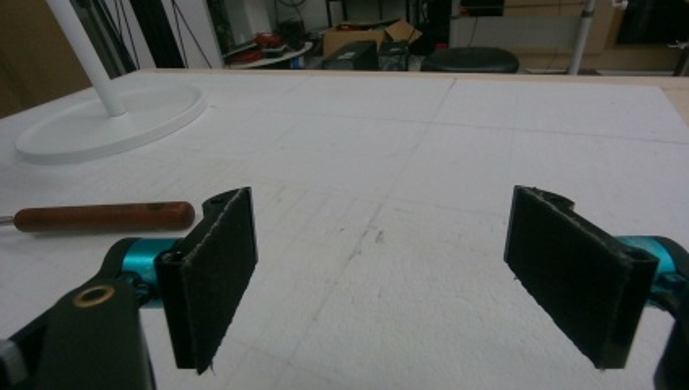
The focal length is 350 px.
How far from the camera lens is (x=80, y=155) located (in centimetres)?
35.1

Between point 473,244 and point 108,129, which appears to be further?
point 108,129

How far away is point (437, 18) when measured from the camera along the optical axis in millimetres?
2626

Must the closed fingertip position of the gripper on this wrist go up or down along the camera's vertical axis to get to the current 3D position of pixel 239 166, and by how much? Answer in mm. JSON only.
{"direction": "up", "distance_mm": 31}

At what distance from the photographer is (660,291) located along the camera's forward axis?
6.6 cm

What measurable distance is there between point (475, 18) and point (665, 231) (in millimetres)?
1870

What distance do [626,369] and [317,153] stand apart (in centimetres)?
24.3

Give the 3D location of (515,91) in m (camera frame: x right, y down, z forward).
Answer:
(0.183, -0.110, 0.375)

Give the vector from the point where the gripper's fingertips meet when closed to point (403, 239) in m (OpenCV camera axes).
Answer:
(0.026, 0.020, 0.097)

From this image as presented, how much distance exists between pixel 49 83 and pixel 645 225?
7.169ft

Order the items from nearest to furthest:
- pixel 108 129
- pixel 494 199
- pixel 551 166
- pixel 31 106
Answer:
pixel 494 199 → pixel 551 166 → pixel 108 129 → pixel 31 106

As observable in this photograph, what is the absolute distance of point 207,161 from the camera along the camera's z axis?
0.321 meters

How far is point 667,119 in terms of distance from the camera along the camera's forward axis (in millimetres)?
293

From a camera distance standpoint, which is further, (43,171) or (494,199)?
(43,171)

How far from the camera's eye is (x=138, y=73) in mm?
656

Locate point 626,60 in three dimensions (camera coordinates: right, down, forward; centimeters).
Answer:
(162.2, -76.9, 201.7)

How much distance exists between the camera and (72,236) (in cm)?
24.8

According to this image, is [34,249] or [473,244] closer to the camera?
[473,244]

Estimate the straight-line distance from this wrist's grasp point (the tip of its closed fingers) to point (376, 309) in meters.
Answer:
0.077

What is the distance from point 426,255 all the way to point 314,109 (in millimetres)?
251

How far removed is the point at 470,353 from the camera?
14.8 cm

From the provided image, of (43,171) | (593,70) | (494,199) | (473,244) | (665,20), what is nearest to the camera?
(473,244)

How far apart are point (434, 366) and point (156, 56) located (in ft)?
5.207

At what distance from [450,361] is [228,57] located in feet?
10.809

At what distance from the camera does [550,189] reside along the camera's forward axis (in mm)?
233

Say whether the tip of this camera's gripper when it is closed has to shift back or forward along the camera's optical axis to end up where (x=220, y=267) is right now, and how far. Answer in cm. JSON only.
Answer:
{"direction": "back", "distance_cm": 3.3}

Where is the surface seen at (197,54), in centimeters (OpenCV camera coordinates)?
(-95.3, -90.7, 227.3)
